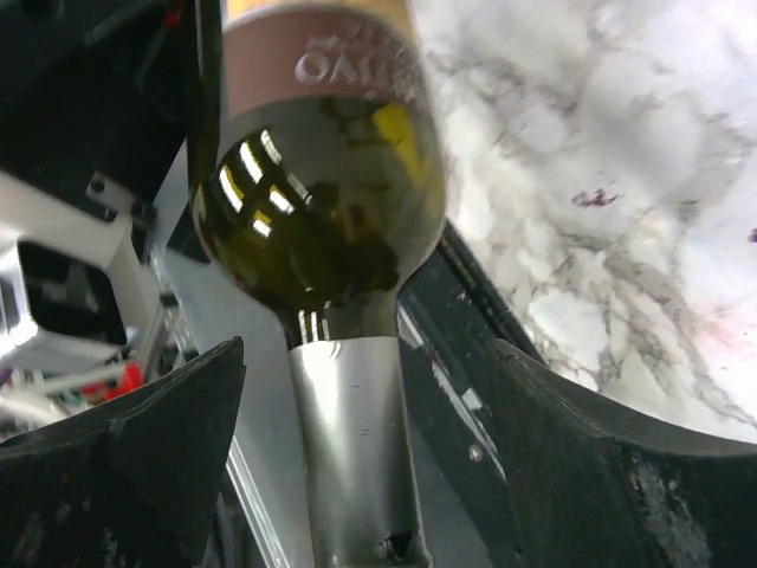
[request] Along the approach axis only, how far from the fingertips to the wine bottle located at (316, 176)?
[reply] 0.008 m.
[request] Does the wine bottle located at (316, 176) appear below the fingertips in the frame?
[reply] No.
